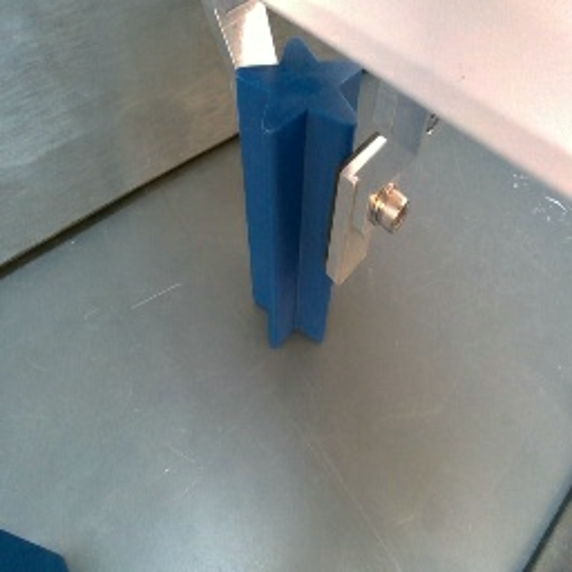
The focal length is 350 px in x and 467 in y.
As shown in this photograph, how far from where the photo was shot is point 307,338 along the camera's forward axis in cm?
18.5

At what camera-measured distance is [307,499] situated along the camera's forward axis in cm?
14.7

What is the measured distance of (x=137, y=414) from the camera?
0.549 ft

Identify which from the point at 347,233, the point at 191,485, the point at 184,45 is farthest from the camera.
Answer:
the point at 184,45

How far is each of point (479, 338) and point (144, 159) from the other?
22.3cm

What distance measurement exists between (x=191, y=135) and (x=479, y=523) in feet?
0.785

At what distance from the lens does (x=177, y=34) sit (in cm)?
24.2

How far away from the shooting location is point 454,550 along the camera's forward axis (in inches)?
5.39

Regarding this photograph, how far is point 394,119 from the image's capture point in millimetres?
100

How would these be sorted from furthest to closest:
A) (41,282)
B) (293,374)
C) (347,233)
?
(41,282) → (293,374) → (347,233)

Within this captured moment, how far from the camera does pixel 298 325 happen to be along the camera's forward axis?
0.180 meters

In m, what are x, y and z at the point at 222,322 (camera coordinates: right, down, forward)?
(-0.031, 0.014, 0.192)

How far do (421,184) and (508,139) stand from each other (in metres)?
0.196

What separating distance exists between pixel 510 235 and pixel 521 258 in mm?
15

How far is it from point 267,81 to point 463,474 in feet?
0.476

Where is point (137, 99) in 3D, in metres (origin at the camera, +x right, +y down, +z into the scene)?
(-0.096, -0.096, 0.234)

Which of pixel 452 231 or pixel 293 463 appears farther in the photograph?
pixel 452 231

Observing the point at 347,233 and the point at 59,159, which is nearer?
the point at 347,233

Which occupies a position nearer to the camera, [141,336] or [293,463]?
[293,463]

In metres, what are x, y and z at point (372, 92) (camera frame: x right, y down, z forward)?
(0.083, -0.131, 0.310)

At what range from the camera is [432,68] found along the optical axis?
0.214 ft

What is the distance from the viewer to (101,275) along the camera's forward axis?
0.210 meters

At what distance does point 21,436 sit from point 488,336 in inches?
9.27
